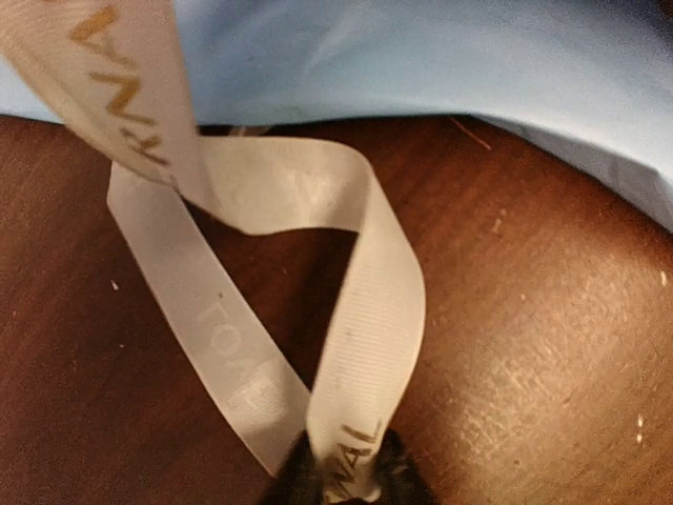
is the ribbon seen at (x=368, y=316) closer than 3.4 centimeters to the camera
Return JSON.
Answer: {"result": false}
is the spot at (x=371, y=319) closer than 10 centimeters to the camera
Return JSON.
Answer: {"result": true}
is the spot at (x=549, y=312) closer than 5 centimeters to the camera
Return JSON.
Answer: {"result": false}
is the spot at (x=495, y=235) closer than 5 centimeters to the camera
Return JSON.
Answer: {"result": false}
